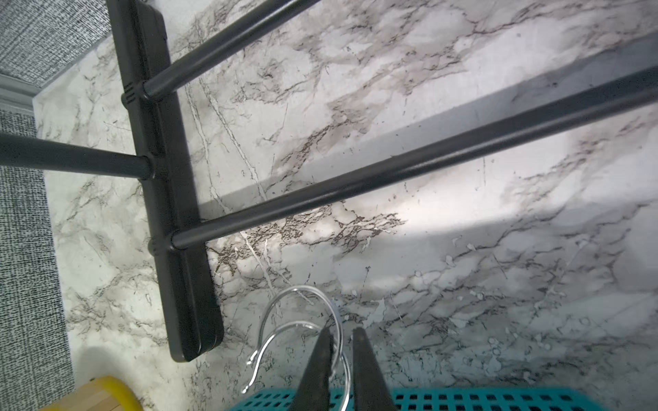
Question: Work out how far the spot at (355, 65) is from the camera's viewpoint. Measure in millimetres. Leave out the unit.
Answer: 201

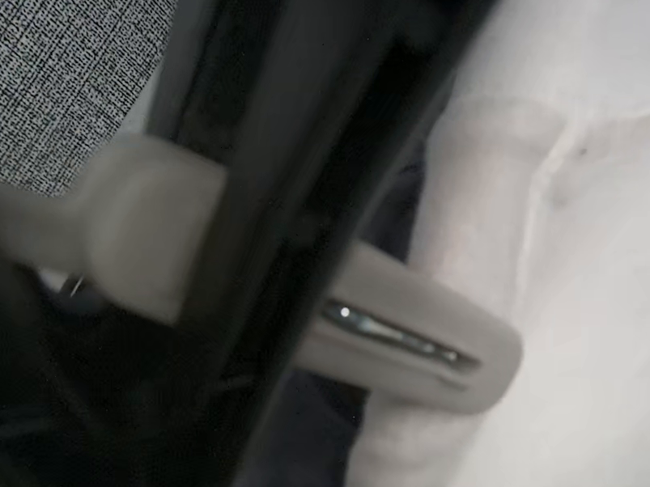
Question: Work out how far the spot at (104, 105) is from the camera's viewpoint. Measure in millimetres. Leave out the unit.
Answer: 549

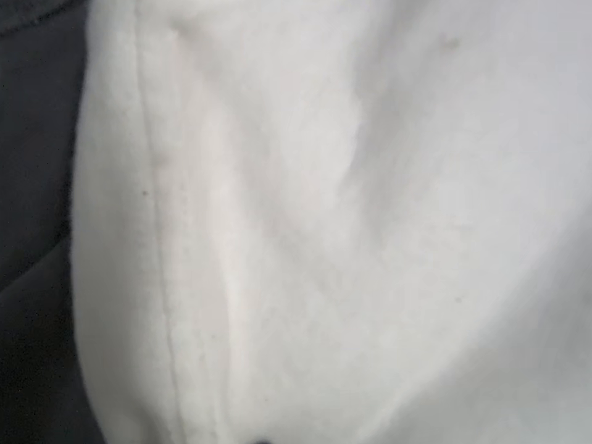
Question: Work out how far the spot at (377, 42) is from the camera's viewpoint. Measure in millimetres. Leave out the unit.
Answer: 93

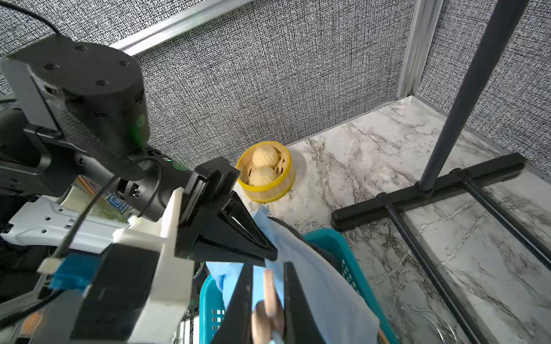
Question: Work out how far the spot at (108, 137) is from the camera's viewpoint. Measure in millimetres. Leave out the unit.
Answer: 136

